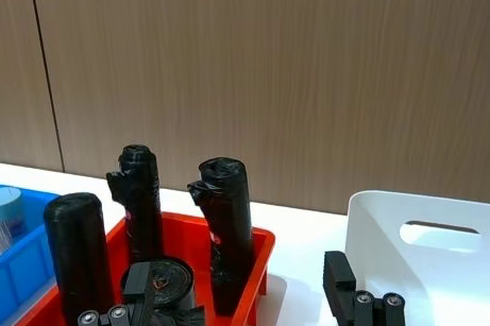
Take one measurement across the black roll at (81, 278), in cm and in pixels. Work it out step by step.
Real size ≈ 4.1 cm
Edges: (58, 283), (109, 274)
Apparent size = √((109 - 58)² + (283 - 274)²) = 52 px
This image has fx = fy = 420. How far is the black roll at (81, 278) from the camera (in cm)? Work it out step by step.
Depth = focal length · real size / apparent size = 420 · 4.1 / 52 = 33.1 cm
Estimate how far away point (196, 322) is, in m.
0.231
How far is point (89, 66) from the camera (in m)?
0.666
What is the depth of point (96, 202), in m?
0.338
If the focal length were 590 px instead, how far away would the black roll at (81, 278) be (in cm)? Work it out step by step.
Depth = focal length · real size / apparent size = 590 · 4.1 / 52 = 46.5 cm
